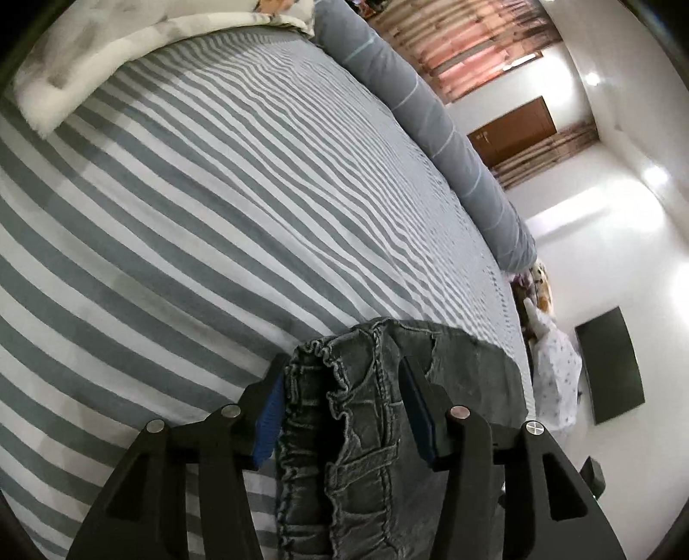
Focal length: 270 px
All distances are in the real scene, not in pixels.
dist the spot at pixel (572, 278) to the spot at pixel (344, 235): 2931 mm.
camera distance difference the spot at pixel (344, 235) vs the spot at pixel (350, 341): 65 mm.
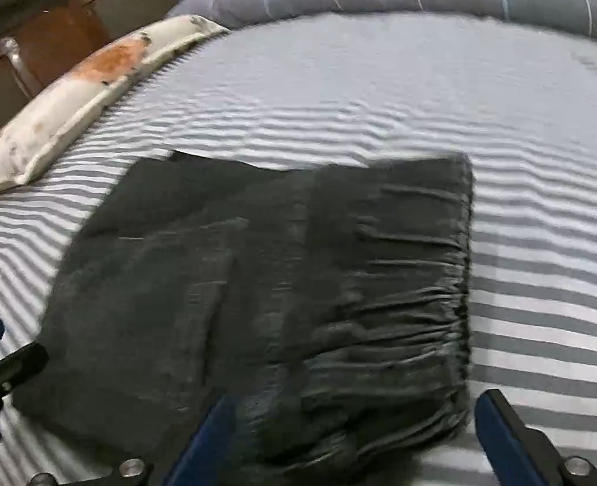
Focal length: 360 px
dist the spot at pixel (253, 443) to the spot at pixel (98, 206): 257 mm.
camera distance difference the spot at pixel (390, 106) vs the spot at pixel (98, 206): 50 mm.
